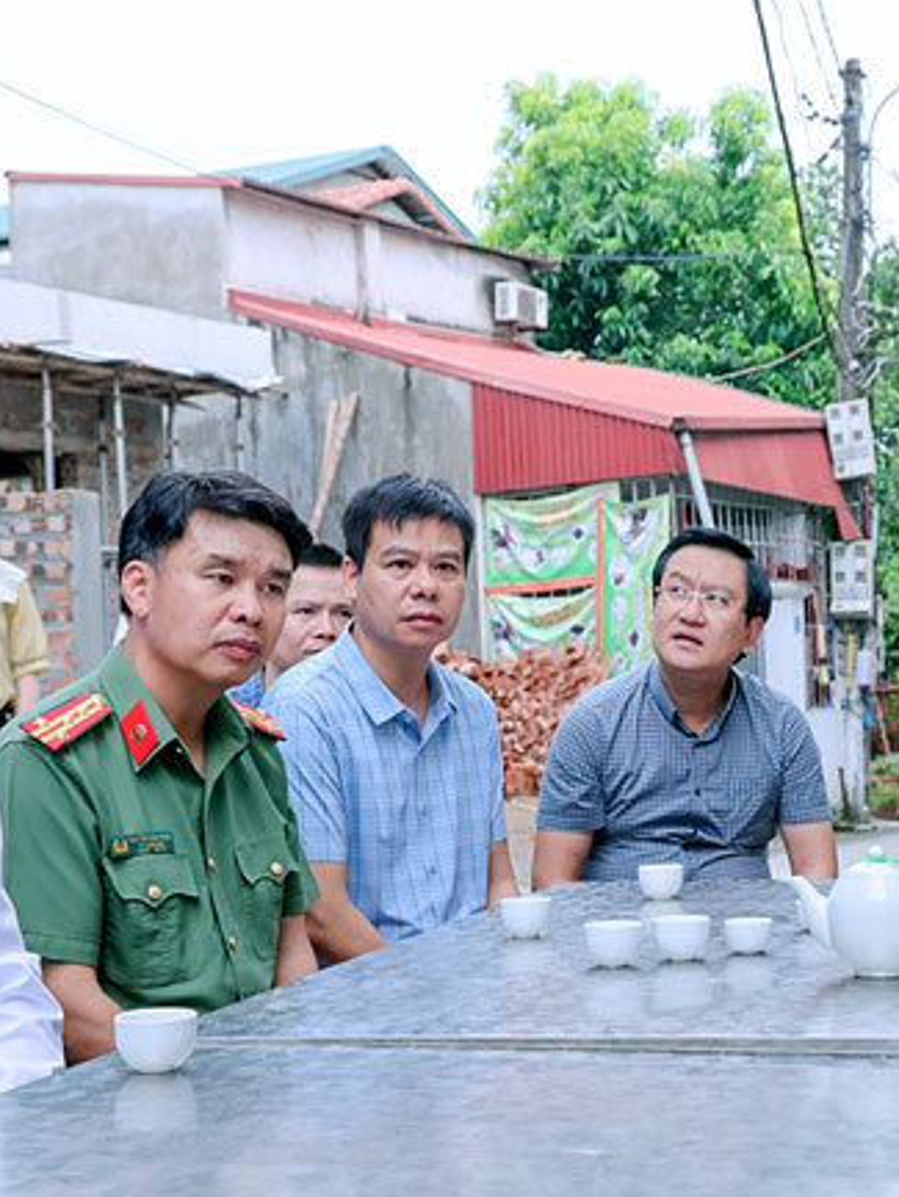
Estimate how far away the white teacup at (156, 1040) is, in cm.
232.4
